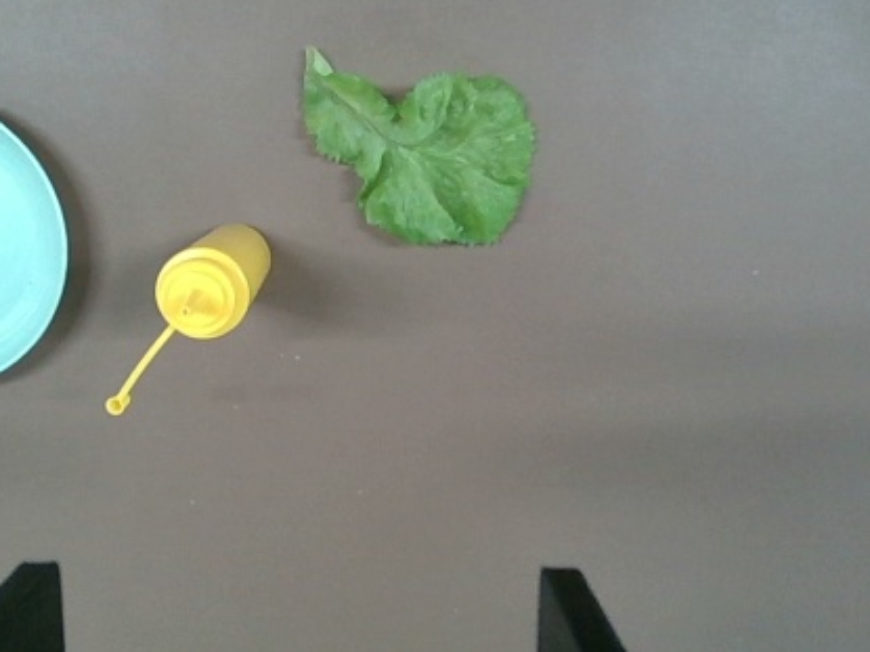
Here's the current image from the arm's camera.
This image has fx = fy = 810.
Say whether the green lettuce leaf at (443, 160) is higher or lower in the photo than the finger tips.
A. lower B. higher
B. higher
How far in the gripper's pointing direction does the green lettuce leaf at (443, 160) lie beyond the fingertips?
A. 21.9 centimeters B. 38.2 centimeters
B. 38.2 centimeters
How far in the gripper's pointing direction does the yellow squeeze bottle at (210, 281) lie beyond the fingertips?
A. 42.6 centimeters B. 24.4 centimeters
B. 24.4 centimeters
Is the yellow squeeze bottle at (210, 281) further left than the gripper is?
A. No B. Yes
B. Yes
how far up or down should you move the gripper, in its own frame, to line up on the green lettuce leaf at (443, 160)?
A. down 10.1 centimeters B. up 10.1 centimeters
B. up 10.1 centimeters
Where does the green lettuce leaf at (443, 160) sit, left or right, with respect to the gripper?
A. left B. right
B. right
